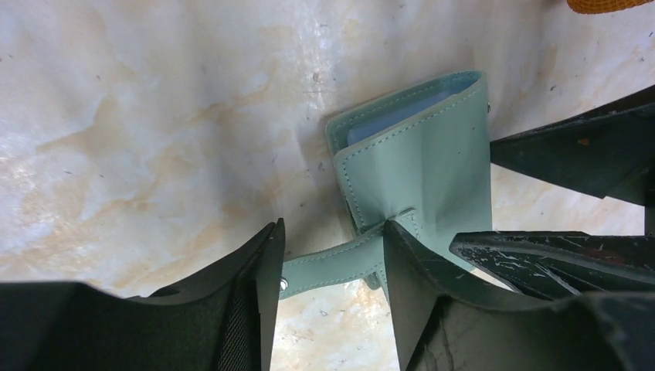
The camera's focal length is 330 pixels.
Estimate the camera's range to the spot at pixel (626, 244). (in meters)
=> Close to 0.104 m.
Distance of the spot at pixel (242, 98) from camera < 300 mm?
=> Yes.
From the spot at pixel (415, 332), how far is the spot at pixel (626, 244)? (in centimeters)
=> About 7.6 cm.
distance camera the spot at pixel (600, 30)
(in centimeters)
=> Roughly 18.7 cm.
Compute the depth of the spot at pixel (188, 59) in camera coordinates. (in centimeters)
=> Roughly 11.3 cm.
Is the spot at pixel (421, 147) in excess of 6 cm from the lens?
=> Yes.
